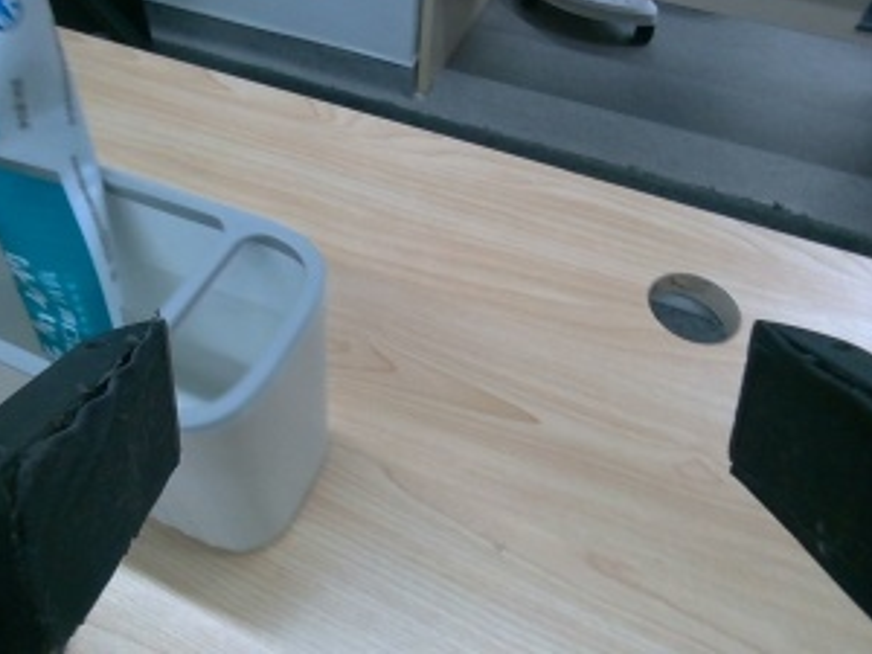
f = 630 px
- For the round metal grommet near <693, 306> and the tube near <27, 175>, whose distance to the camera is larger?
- That would be the round metal grommet.
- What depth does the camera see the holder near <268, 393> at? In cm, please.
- I'd say 17.7 centimeters.
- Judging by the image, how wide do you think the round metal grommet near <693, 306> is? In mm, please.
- Close to 49 millimeters.
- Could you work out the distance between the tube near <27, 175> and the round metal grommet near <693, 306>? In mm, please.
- I'd say 330 millimeters.
